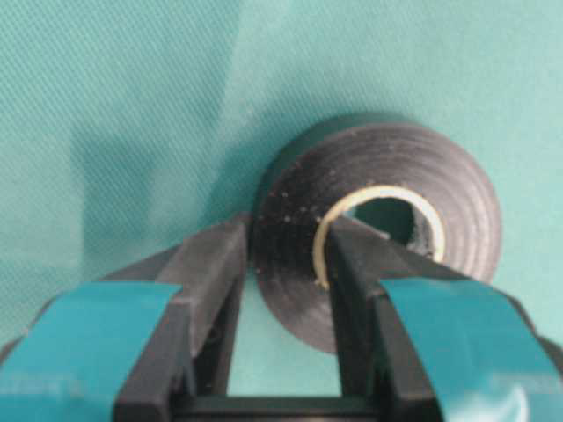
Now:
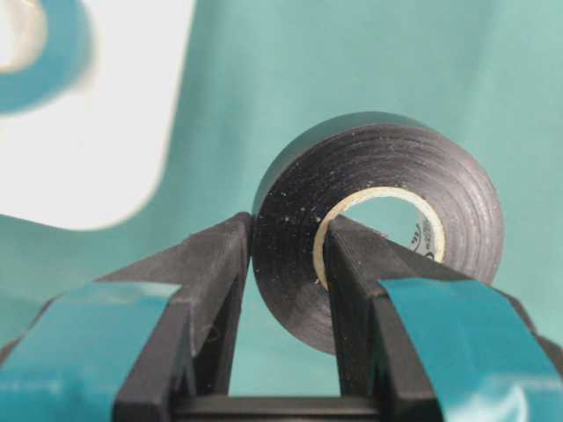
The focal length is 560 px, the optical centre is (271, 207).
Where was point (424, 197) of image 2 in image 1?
moved
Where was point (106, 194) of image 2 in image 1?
out of view
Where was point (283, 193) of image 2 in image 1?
moved
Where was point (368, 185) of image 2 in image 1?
moved
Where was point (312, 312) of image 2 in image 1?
moved
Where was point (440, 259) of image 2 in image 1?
moved
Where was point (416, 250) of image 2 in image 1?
moved
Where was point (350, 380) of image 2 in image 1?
on the gripper
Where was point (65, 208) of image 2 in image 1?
out of view
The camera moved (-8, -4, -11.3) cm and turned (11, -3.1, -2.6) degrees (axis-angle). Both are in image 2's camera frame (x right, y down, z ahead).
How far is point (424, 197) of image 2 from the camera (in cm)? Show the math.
Same point in image 1: it moved, so can't triangulate
Depth ≈ 14.1 cm
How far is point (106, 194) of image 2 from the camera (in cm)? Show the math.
Same point in image 1: out of view, so can't triangulate
Depth ≈ 24.3 cm
